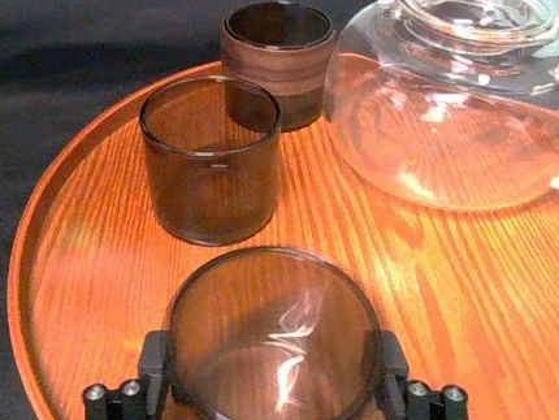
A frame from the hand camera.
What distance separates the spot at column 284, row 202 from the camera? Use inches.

About 11.2 in from the camera.

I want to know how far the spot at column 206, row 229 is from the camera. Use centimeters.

25.2 cm from the camera.

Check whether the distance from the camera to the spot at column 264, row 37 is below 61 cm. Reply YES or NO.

YES.

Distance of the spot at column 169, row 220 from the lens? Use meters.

Around 0.255 m.

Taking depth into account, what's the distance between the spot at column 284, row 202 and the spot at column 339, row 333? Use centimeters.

The distance is about 11.1 cm.

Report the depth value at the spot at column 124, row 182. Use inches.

Depth: 11.3 in.

